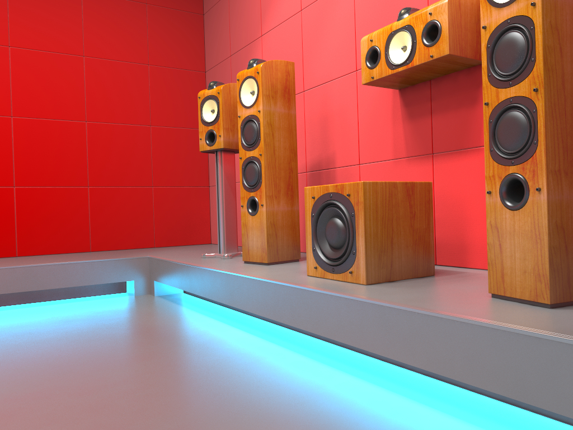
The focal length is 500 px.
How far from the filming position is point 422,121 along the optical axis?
227 centimetres

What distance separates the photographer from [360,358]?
5.60 ft

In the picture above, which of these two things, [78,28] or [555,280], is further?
[78,28]

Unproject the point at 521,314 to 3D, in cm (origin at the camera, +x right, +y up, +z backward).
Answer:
(56, -24, -119)

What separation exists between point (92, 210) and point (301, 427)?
3.10m

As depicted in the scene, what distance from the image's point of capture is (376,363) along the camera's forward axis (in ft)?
5.42

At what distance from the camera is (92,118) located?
3830 millimetres

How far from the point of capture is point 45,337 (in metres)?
2.15

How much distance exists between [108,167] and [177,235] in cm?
78

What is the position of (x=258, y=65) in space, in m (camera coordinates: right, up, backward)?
(-0.14, 0.75, -2.48)

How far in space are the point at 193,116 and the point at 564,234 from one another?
3488 mm

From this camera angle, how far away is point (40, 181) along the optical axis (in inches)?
143

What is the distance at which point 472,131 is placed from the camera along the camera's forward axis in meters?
2.04

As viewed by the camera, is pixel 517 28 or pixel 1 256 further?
pixel 1 256

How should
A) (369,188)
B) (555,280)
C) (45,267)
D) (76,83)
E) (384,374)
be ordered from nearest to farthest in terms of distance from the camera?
(555,280), (384,374), (369,188), (45,267), (76,83)

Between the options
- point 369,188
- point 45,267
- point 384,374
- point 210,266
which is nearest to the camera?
point 384,374

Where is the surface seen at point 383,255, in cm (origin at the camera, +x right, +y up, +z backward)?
(34, -14, -175)

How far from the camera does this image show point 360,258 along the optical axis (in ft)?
5.68

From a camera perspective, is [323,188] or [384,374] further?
[323,188]

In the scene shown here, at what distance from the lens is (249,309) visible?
206 centimetres

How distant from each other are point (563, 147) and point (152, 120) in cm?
341

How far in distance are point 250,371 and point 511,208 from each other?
93 cm

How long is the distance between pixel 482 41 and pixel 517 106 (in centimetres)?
24
